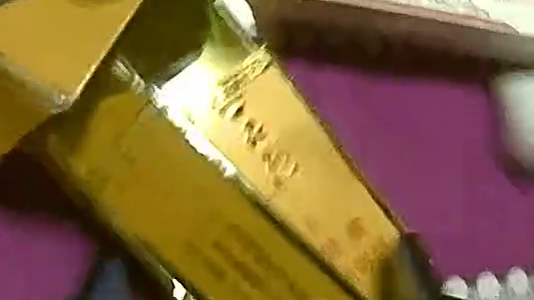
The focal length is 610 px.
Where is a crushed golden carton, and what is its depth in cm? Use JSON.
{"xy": [119, 75], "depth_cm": 9.8}
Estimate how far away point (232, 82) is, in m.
0.114
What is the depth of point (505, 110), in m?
0.150
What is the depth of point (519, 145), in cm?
14.3
